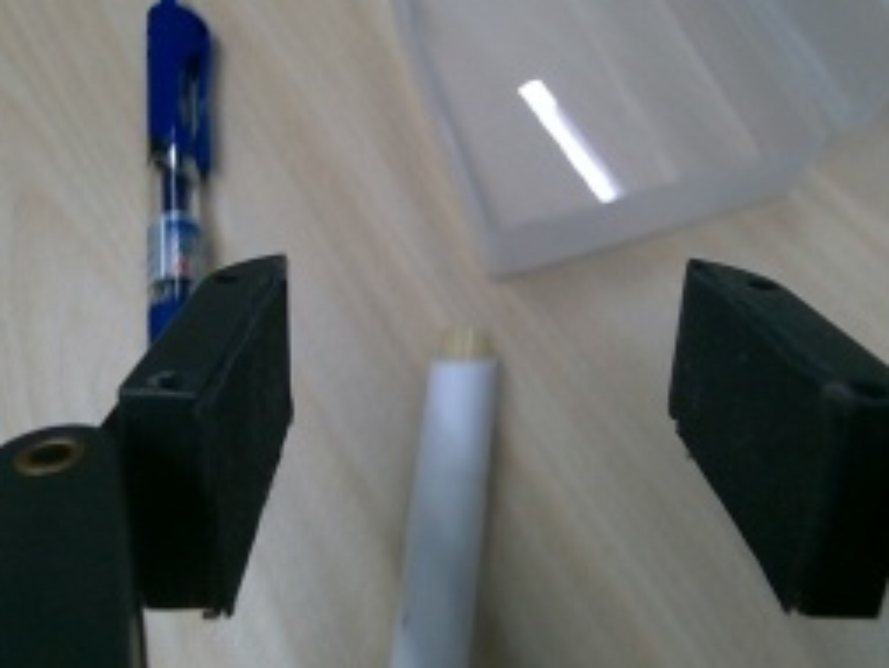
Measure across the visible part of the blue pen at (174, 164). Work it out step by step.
True size: about 1.2 cm
Edges: (155, 164), (211, 164)
Size in the image = 211 - 155 = 56 px
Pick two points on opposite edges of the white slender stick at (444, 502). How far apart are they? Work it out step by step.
True size: about 1.4 cm
Edges: (412, 499), (489, 508)
Size in the image = sqrt((489 - 412)^2 + (508 - 499)^2) = 78 px
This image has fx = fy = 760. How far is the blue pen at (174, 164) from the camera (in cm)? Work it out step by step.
Distance = focal length * true size / size in the image = 760 * 1.2 / 56 = 16.3 cm
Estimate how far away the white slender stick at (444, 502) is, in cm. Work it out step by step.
Distance = focal length * true size / size in the image = 760 * 1.4 / 78 = 13.6 cm
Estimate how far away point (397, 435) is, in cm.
14.7
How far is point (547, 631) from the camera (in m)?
0.129
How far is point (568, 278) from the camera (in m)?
0.159
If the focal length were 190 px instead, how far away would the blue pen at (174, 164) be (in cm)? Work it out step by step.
Distance = focal length * true size / size in the image = 190 * 1.2 / 56 = 4.1 cm
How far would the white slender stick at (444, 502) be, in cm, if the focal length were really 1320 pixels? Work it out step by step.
Distance = focal length * true size / size in the image = 1320 * 1.4 / 78 = 23.7 cm
